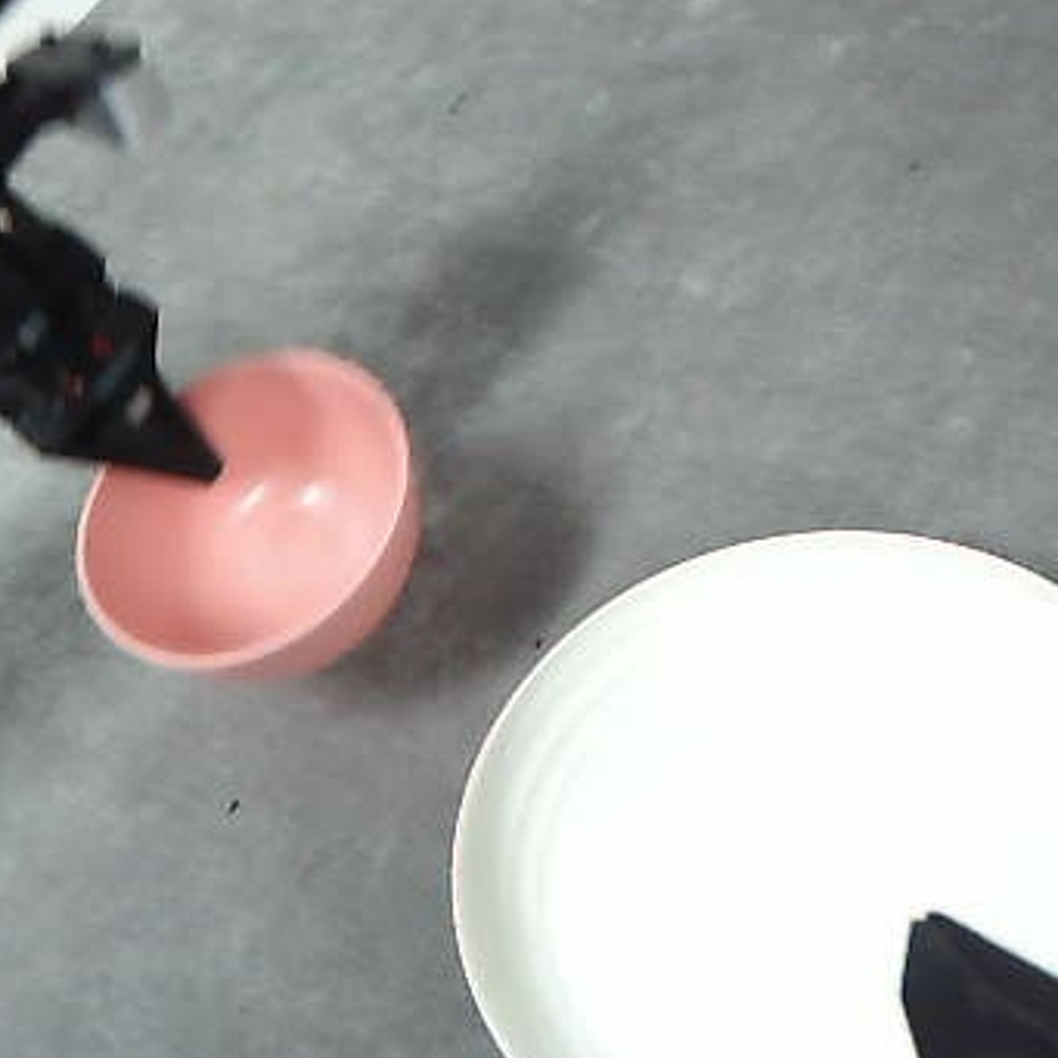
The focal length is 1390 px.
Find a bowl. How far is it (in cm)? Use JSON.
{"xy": [246, 516], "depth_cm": 53.1}
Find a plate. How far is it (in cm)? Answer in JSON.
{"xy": [845, 867], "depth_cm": 39.6}
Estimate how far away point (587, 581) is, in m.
0.491
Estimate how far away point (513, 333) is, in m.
0.578
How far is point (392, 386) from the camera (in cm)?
59.0
